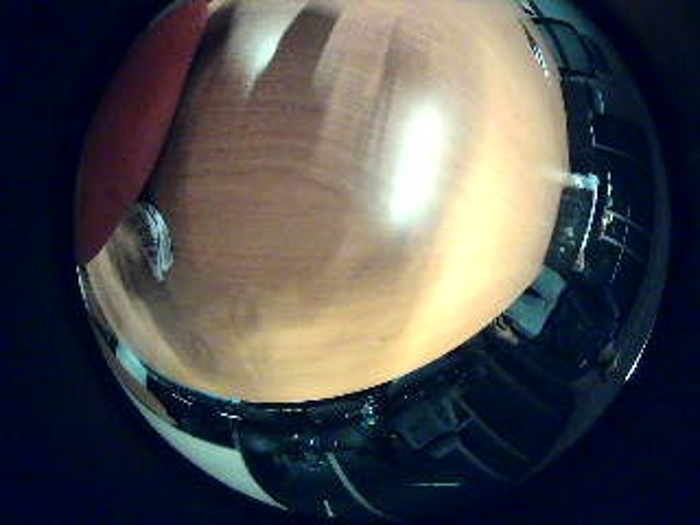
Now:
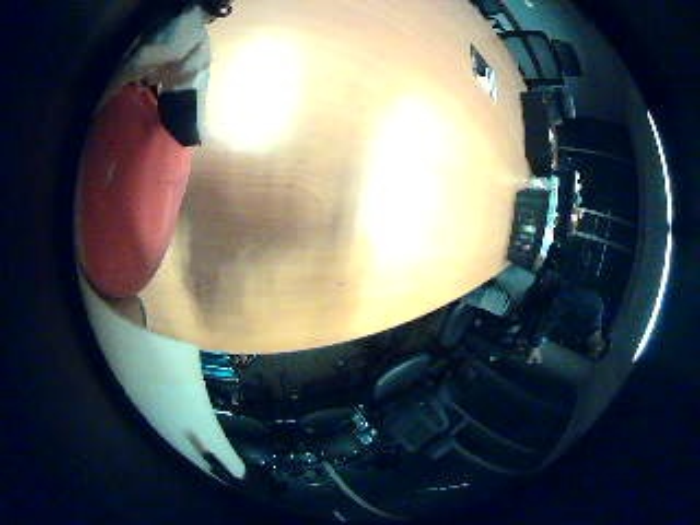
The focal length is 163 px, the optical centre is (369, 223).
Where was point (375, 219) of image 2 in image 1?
[452, 238]
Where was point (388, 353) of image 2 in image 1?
hidden
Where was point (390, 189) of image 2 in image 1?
[477, 184]
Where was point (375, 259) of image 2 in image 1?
[439, 297]
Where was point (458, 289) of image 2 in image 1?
[503, 305]
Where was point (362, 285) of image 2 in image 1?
[413, 333]
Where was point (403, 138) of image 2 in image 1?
[491, 103]
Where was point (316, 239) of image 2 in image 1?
[349, 286]
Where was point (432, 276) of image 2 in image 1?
[489, 300]
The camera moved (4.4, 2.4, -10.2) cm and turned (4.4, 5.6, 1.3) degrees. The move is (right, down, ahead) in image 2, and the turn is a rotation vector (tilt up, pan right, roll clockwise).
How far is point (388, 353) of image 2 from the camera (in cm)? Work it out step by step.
Same point in image 1: hidden, so can't triangulate
Depth ≈ 151.4 cm
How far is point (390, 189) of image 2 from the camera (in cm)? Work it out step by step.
Same point in image 1: (477, 184)
Lens distortion: too large to triangulate
Depth ≈ 22.4 cm
